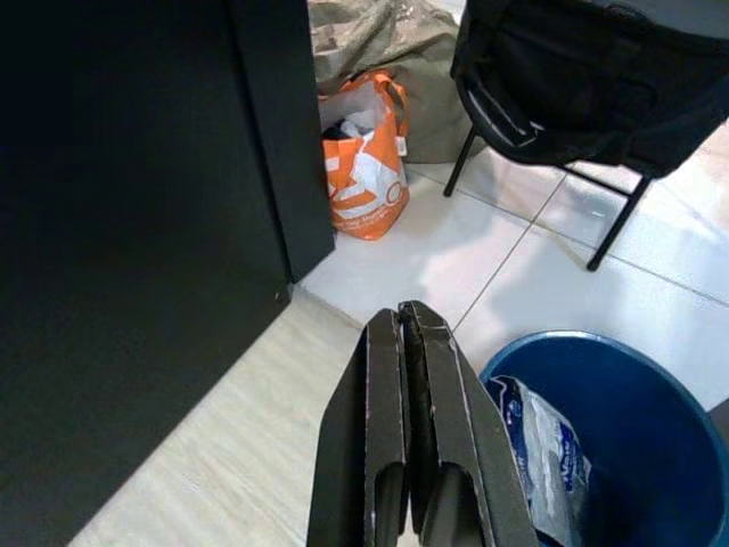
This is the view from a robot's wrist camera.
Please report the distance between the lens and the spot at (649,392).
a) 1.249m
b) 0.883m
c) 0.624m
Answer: c
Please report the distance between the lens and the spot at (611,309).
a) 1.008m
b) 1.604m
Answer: a
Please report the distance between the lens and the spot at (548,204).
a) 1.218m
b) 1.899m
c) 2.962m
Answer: a
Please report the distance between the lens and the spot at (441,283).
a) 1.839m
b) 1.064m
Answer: b
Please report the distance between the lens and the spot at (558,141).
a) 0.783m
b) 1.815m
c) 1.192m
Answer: a
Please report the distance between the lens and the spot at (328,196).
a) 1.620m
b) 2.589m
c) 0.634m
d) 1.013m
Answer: d
